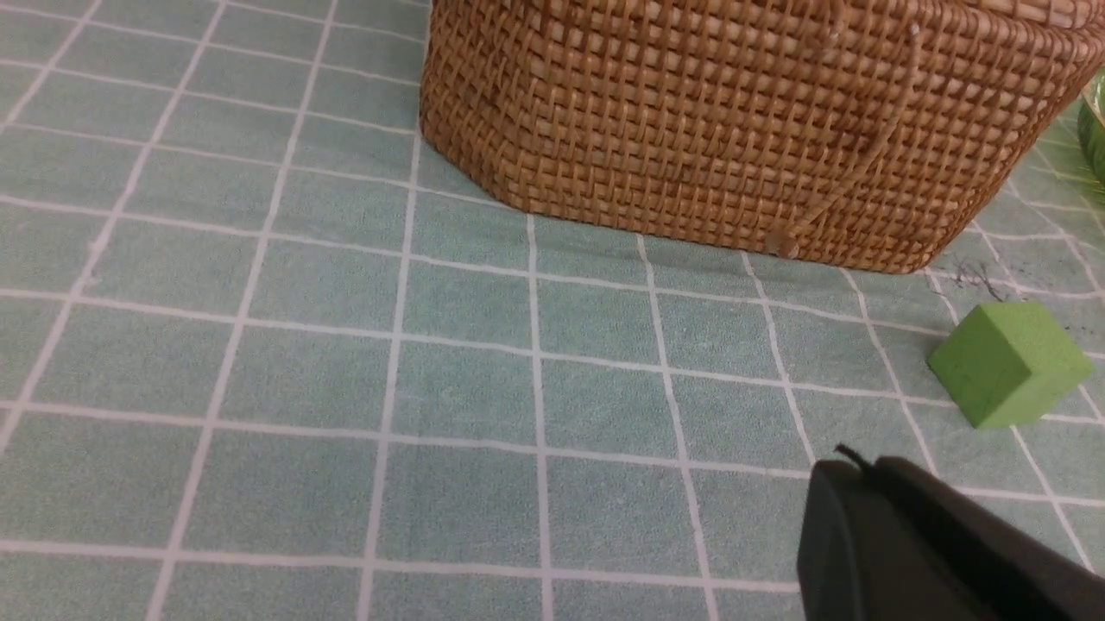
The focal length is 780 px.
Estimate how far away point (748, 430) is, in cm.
28.2
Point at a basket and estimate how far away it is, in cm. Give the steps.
Pixel: (807, 130)
Edges: (425, 136), (1037, 136)
Span in the image = 1037 - 425 = 612 px
True span ~ 25.2 cm
Depth = focal length * true span / span in the image = 780 * 25.2 / 612 = 32.1 cm
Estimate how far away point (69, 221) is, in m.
0.27
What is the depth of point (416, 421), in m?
0.25
